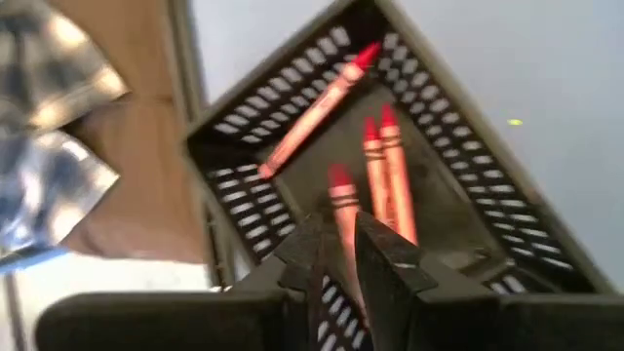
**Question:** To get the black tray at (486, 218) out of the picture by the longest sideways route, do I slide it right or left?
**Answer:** left

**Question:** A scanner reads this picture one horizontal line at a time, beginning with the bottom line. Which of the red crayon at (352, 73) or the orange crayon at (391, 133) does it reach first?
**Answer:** the orange crayon

